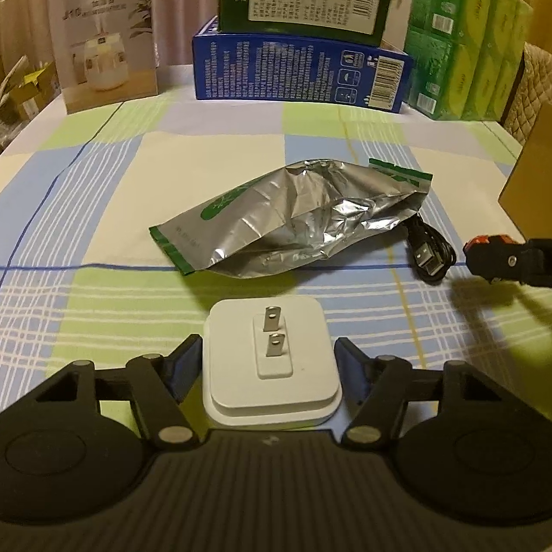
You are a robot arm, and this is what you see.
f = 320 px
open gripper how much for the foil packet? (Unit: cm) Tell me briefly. Just about 6.0 cm.
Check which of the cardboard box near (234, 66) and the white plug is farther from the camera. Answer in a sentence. That would be the cardboard box.
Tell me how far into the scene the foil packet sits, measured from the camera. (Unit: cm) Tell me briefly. Somewhere near 19.1 cm.
